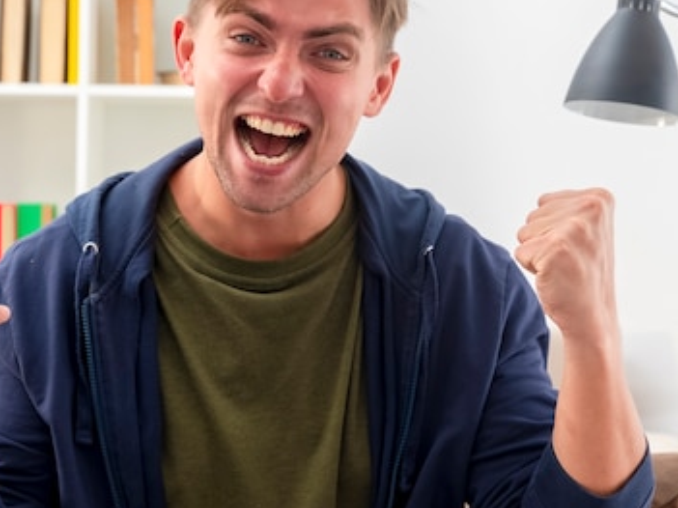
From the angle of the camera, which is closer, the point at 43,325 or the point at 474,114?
the point at 43,325

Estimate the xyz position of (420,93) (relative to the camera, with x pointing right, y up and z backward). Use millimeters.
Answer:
(177, 349, -3873)

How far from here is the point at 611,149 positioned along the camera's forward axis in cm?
384

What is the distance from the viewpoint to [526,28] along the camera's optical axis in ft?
12.8

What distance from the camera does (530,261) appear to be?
1.72m

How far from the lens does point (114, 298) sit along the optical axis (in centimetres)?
191

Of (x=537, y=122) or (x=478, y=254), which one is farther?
(x=537, y=122)

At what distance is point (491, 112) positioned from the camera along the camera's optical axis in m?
3.88

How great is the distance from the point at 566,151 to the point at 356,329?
199 cm

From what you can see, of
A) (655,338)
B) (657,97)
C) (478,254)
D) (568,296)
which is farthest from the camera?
(655,338)

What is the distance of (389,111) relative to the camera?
387 centimetres

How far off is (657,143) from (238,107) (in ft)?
6.86

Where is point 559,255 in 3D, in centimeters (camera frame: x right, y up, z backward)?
(21, 0, -170)

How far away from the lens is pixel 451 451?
1921mm

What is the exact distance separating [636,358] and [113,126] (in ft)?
4.24

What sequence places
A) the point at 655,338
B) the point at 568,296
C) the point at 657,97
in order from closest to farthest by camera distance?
the point at 568,296, the point at 657,97, the point at 655,338

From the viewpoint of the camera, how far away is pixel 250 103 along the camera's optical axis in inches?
75.2

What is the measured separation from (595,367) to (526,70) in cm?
219

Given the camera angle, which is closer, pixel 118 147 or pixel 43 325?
pixel 43 325

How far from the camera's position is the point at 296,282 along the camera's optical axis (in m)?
1.97

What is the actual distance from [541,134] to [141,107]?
3.00 feet

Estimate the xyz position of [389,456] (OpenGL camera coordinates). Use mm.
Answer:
(54, -217, -1897)

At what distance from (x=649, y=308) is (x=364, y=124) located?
73cm
